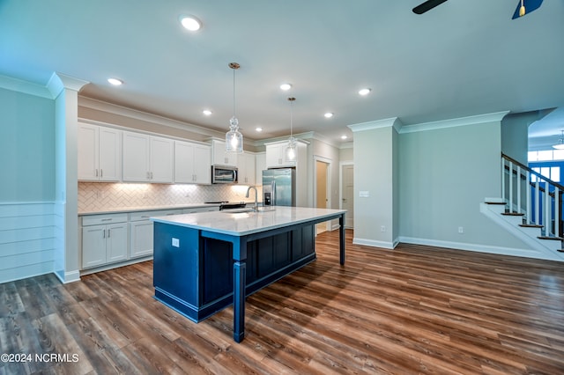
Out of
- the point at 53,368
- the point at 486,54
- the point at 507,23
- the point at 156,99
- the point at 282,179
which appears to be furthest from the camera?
the point at 282,179

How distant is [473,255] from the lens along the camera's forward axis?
439 cm

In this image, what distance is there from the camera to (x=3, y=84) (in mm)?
3086

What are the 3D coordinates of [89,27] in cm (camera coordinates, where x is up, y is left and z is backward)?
(145, 174, -212)

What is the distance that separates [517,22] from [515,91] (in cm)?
198

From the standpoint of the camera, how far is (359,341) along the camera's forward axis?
1.94 meters

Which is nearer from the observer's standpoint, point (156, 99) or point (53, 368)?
point (53, 368)

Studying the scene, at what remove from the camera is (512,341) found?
1.92 m

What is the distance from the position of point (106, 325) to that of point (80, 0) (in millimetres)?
2732

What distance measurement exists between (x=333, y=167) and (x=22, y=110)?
6.44 m

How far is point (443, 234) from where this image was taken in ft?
16.5

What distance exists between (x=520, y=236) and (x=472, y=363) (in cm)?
403

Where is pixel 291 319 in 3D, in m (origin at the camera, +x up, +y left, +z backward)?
(-1.27, -0.09, -2.24)

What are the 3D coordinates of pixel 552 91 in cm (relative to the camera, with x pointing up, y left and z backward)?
(141, -399, -345)

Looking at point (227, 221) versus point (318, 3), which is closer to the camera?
point (318, 3)

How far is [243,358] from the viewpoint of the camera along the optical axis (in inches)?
67.9

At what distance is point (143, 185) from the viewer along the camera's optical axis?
446 centimetres

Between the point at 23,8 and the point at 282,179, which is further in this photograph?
the point at 282,179

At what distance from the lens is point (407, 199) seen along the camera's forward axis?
17.8 ft

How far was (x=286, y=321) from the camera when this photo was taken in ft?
7.25

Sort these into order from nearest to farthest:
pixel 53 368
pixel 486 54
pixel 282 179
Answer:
pixel 53 368 < pixel 486 54 < pixel 282 179

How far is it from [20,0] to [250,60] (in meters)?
1.88

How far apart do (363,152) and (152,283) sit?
4595mm
